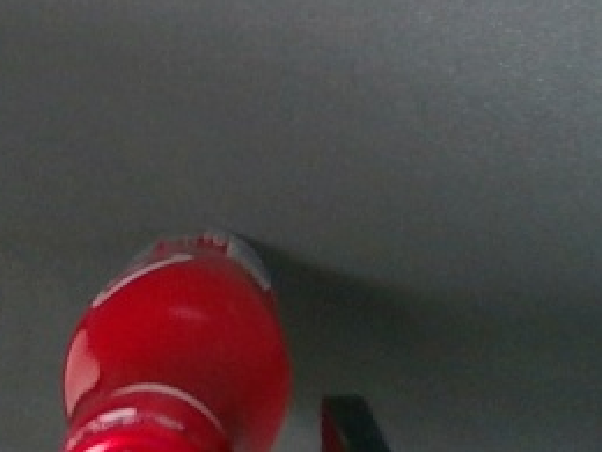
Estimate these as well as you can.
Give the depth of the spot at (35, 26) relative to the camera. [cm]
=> 29.9
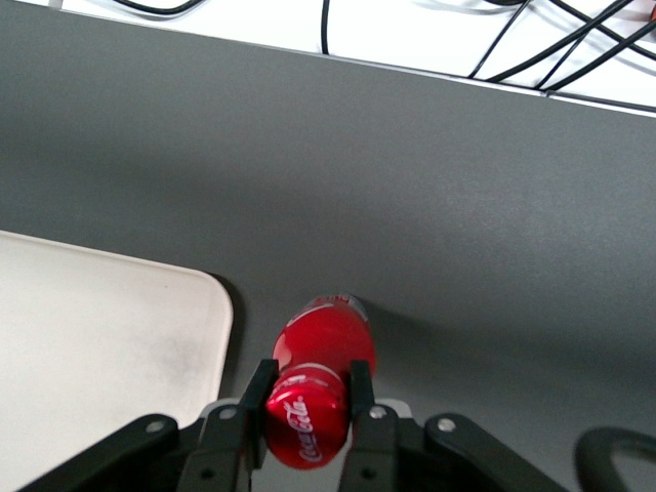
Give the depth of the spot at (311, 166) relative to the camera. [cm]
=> 30.6
